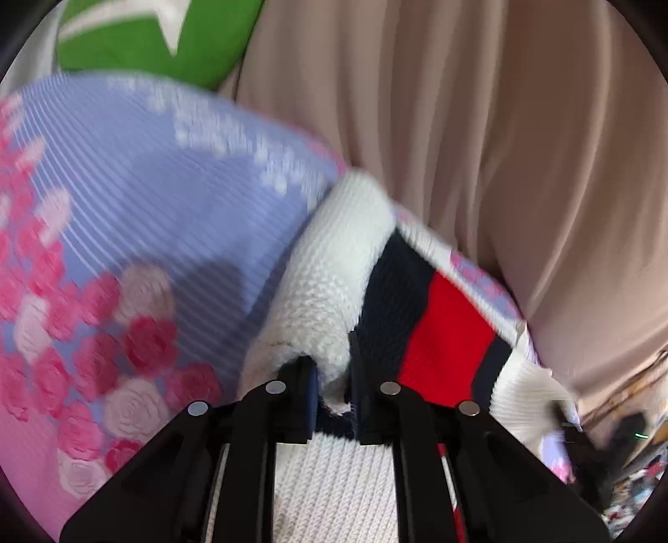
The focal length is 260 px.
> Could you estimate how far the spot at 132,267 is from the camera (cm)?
11.9
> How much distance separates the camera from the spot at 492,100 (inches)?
7.2
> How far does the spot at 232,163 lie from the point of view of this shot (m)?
0.186
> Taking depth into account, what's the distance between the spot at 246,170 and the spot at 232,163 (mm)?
14
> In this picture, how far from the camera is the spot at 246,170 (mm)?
191
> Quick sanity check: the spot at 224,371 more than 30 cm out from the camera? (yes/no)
No
